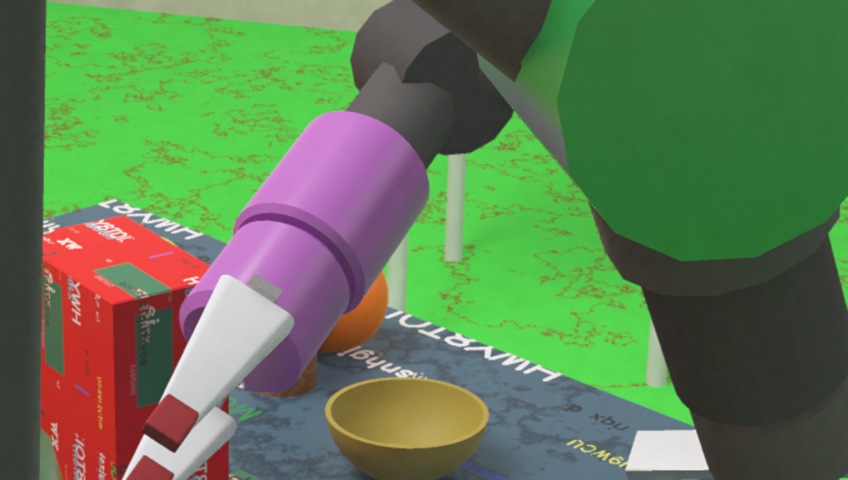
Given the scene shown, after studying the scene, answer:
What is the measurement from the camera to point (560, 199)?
3564 mm

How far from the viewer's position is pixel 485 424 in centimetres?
112.6

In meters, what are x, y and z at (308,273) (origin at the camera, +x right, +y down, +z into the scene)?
(-0.048, 0.014, 0.833)

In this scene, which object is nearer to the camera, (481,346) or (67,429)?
(67,429)

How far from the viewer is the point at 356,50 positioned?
97.0 cm

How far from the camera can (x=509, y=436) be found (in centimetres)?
119.3

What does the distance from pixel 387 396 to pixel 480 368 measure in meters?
0.12

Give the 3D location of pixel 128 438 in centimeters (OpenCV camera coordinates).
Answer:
(-13.9, 9.3, 94.9)

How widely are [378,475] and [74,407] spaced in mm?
209

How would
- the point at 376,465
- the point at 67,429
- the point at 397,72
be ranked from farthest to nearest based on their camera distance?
the point at 376,465 → the point at 67,429 → the point at 397,72

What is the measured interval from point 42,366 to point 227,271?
0.20m

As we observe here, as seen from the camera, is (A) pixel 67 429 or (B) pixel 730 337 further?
(A) pixel 67 429

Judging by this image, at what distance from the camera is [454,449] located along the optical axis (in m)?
1.11

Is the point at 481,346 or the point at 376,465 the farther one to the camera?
the point at 481,346

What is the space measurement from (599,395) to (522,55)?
678 mm

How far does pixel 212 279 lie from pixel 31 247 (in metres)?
0.20

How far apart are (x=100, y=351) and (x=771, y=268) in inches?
16.05

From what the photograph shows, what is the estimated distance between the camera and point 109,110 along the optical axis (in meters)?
3.96

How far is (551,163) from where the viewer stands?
12.302 feet

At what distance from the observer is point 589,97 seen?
1.848 ft

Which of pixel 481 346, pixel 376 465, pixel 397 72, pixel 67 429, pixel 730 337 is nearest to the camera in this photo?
pixel 730 337

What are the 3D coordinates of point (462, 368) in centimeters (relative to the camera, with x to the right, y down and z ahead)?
(2.4, 8.2, 128.2)

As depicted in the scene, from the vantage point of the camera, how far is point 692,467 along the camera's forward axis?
728 millimetres
